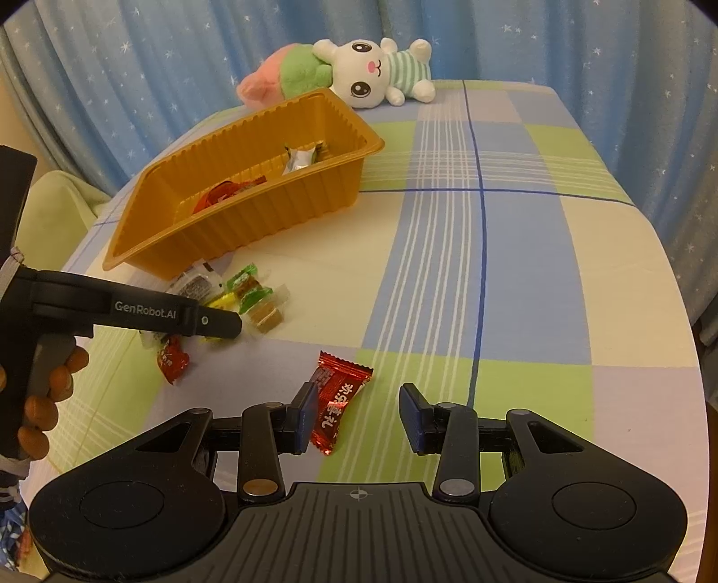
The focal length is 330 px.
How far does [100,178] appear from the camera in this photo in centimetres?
101.5

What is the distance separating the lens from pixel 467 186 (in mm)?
292

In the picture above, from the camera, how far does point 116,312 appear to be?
0.123m

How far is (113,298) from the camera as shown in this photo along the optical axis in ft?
0.395

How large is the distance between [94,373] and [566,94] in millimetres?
959

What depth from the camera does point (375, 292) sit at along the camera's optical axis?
0.239 meters

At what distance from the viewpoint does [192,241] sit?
0.269m

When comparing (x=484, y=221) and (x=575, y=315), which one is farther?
(x=484, y=221)

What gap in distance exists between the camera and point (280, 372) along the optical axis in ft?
0.705

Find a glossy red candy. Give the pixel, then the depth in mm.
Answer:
(339, 395), 184 mm

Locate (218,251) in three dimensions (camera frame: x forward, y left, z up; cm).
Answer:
(29.7, 13.2, 5.6)

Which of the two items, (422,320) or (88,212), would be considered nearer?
(422,320)

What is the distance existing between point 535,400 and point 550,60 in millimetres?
674

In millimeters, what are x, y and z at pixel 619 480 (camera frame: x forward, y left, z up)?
(47, -55, -36)

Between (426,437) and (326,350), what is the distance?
13.2cm

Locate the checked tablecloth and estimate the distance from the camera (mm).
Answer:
(515, 268), 224 mm

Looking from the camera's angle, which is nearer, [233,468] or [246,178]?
[233,468]

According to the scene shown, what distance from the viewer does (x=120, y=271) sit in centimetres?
34.4

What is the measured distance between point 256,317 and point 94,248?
0.409 meters
